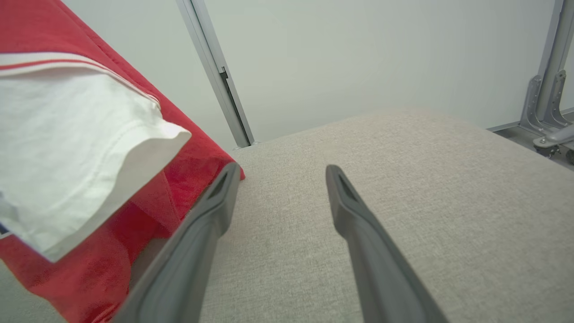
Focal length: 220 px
1. Is it the case that point (x=493, y=202) lies farther from the camera than point (x=341, y=137)? (Y/N)
N
2. So how far away from us is point (x=449, y=187) in this picture? (in centimeters)
23.0 centimetres
3. Tell me if point (x=364, y=59) is nearer to the camera than 50 centimetres. (Y/N)
N
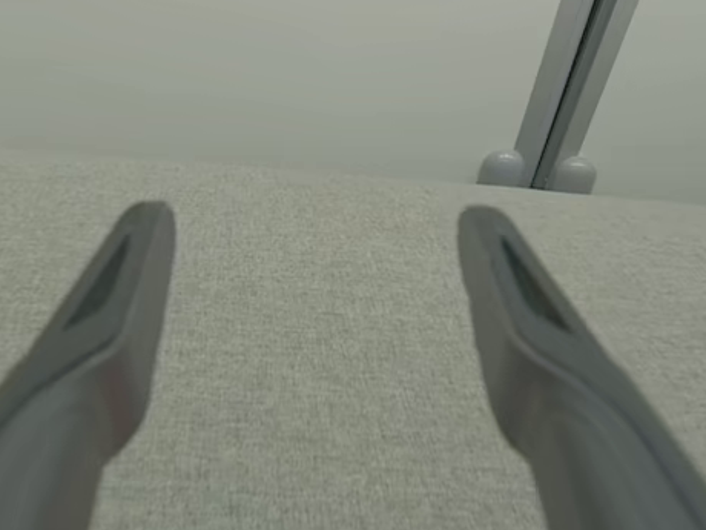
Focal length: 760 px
4. Is it the case that point (x=487, y=228) lies farther from the camera than point (x=430, y=225)? (Y/N)
N
5. So how far away from us is point (x=387, y=145) in this picture? (in centimeters)
68.2 centimetres
6. Tell me if point (x=554, y=214) is nearer to the camera than 20 centimetres. (Y/N)
N
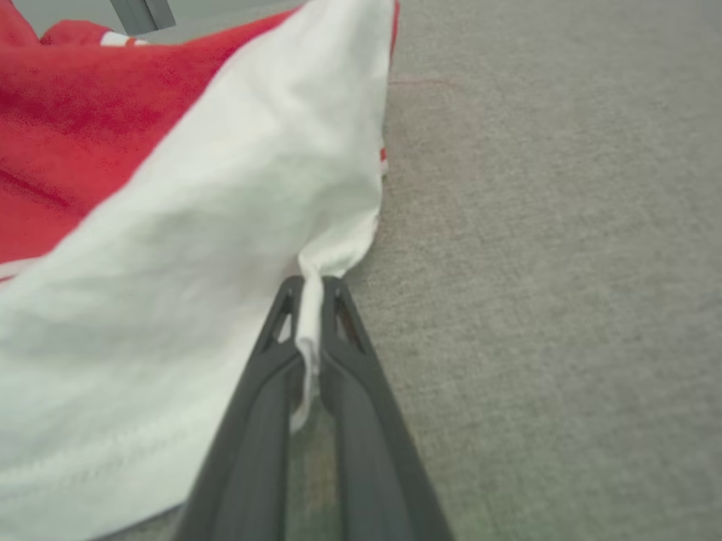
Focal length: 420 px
7. Is it the case that point (x=60, y=302) lies farther from the camera than point (x=597, y=252)? (Y/N)
N
8. So how far away from us is point (x=160, y=4) in this picture? (in centimeters)
46.7 centimetres
9. Tell me if point (x=169, y=462) is nearer to the camera than 6.3 centimetres. (Y/N)
N
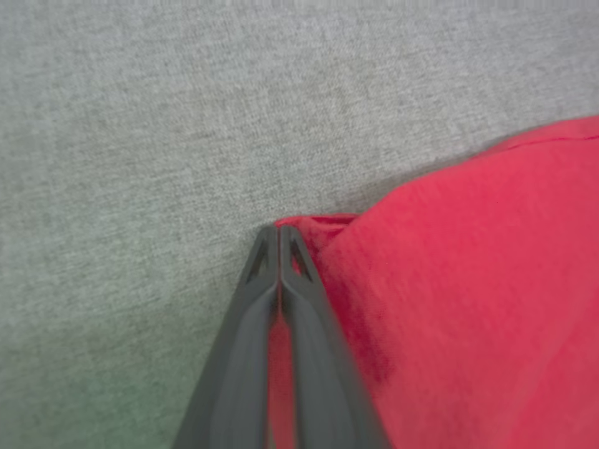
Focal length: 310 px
10. Is it the case that point (x=8, y=123) lies farther from the camera than point (x=339, y=355)? (Y/N)
Y
11. So how far away from us is point (x=136, y=211) in this picture? (in centimeters)
8.9 centimetres
12. Tell me if point (x=196, y=320) is nearer to the camera than 15 centimetres. (Y/N)
Y
